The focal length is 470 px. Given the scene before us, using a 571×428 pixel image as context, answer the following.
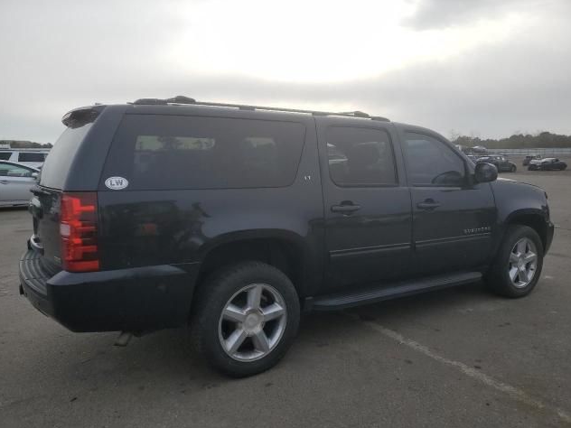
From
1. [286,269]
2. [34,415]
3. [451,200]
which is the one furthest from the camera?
[451,200]

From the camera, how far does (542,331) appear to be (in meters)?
4.06

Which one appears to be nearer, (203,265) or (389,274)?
(203,265)

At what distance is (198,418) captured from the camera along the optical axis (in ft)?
9.09

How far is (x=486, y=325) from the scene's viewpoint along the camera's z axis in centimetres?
423

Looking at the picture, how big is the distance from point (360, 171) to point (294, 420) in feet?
6.61

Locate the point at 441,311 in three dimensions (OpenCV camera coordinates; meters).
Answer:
(1.53, 0.95, 4.65)

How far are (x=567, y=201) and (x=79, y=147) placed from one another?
1601cm

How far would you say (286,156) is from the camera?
352 centimetres

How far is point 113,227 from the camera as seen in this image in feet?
9.17

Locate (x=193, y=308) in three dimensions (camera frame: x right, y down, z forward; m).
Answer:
(-0.62, 0.63, 3.19)

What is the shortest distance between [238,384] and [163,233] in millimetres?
1146

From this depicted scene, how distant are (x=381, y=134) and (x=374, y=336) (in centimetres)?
173

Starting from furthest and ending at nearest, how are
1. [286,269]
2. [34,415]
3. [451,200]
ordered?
[451,200], [286,269], [34,415]

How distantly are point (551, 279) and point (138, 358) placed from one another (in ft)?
16.0

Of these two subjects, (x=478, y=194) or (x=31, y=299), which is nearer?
(x=31, y=299)

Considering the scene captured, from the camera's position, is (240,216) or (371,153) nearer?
(240,216)

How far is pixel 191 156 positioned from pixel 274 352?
4.87 feet

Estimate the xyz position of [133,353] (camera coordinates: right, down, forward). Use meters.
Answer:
(-1.19, 1.09, 3.72)

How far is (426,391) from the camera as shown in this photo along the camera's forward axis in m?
3.03

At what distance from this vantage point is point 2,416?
2791mm

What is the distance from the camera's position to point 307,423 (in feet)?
8.82

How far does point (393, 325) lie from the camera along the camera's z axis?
425 cm
